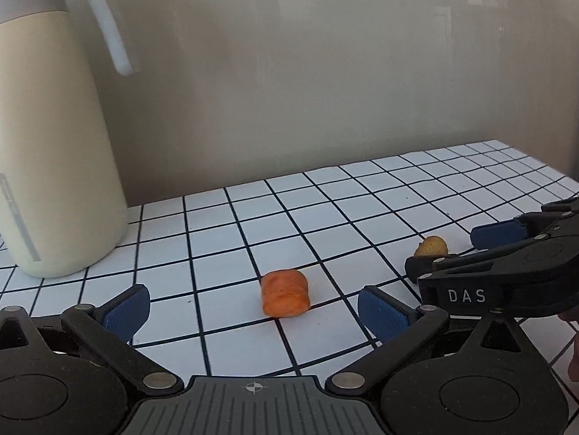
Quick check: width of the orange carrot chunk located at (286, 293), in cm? 2.9 cm
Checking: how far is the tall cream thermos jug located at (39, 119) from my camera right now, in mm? 191 mm
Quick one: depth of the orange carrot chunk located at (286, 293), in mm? 182 mm
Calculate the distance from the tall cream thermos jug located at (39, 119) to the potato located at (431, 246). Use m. 0.300 m
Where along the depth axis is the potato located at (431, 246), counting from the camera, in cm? 20.7 cm
